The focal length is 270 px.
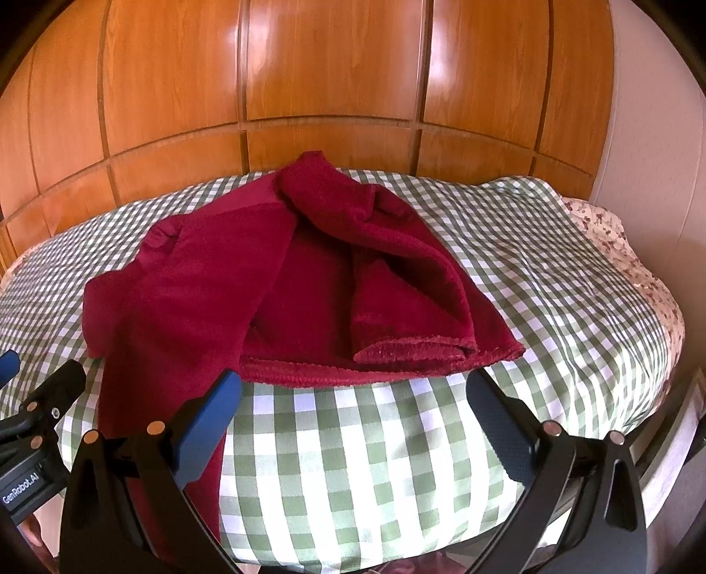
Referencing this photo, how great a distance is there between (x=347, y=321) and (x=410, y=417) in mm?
94

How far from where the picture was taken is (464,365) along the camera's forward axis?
18.7 cm

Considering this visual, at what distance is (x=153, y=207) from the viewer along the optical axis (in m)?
0.433

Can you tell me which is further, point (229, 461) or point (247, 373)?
point (247, 373)

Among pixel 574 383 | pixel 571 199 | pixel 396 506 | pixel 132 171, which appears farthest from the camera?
pixel 571 199

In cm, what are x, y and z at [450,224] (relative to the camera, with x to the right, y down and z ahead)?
(16.3, -11.6, 41.0)

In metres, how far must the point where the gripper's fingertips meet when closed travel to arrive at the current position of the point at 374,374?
0.057

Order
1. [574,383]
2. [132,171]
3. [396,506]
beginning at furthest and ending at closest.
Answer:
[132,171] → [574,383] → [396,506]

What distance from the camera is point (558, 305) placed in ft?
0.835

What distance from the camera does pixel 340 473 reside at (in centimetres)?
13.9

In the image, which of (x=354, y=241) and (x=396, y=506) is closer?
(x=396, y=506)

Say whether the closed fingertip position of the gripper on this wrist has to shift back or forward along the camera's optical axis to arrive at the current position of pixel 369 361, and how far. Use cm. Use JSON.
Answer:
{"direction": "forward", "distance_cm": 5.9}

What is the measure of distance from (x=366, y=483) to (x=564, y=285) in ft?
1.155

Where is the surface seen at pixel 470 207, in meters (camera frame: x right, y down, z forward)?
(0.237, -0.174, 0.481)

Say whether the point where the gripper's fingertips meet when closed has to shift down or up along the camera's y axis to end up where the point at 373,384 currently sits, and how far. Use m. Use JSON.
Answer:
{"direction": "down", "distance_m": 0.026}

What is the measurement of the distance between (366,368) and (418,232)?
0.655 feet

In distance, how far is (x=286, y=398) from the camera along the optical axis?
0.174 meters

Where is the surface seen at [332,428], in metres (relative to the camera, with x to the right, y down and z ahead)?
(-0.011, 0.085, 0.159)

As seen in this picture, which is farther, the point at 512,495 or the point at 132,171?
the point at 132,171

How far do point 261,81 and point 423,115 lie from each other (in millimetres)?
374

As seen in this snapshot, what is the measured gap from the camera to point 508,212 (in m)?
0.490

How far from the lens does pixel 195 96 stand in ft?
1.321

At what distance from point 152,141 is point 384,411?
0.710 meters

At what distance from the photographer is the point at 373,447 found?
15.2 centimetres

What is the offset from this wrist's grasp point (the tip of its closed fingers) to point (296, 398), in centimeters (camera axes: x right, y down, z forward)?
(-3.8, 3.4, 4.5)

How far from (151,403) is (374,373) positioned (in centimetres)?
16.3

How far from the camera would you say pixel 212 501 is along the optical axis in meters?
0.109
